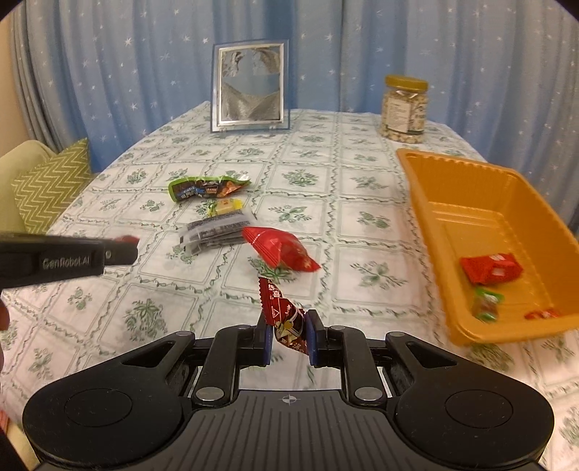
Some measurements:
> Where in the image do you see the jar, and how far from the camera (in cm)?
<405, 108>, 45.5 centimetres
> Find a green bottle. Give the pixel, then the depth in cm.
Not in the image.
> Can the camera see the soft printed cloth right now?
Yes.
